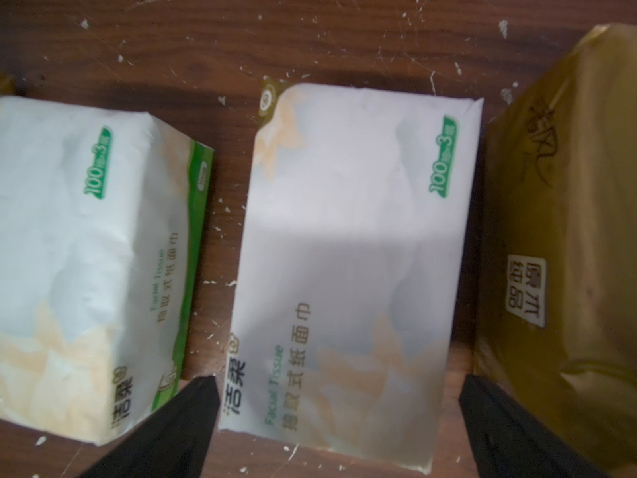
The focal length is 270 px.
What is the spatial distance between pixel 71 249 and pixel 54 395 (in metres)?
0.056

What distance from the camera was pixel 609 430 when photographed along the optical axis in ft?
0.245

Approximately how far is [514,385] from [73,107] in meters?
0.223

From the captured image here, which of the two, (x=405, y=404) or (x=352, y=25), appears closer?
(x=405, y=404)

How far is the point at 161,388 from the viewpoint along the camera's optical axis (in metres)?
0.144

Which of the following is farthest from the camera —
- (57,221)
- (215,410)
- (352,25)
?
(352,25)

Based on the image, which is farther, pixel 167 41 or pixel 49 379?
pixel 167 41

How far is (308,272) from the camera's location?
0.334 ft

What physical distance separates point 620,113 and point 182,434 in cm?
15.5

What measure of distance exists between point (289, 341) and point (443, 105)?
100 mm

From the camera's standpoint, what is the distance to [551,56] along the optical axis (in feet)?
0.487

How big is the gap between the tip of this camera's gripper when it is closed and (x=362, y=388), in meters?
0.010

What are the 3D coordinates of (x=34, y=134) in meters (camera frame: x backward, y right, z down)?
(-0.122, -0.125, -0.043)

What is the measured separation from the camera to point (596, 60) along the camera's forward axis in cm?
8.1

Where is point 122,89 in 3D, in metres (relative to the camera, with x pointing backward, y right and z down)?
(-0.186, -0.132, -0.094)

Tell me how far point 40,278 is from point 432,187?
6.42 inches

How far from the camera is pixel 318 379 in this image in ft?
0.331

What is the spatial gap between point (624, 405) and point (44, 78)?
0.339 metres

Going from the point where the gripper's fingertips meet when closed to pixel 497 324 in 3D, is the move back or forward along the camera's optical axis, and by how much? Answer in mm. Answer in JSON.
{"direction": "forward", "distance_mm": 33}

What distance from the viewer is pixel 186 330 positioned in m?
0.164

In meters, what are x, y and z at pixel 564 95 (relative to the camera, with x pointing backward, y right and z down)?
(-0.091, 0.086, -0.047)

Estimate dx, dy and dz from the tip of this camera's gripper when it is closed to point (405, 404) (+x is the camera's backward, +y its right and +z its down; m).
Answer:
(-0.005, 0.025, 0.006)

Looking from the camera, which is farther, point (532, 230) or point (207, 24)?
point (207, 24)

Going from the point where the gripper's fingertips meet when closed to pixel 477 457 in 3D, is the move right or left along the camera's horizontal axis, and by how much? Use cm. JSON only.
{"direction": "right", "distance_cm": 4.2}

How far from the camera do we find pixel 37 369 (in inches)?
4.51

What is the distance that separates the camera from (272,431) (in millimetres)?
102

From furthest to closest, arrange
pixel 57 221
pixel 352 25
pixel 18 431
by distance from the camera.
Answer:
pixel 18 431, pixel 352 25, pixel 57 221
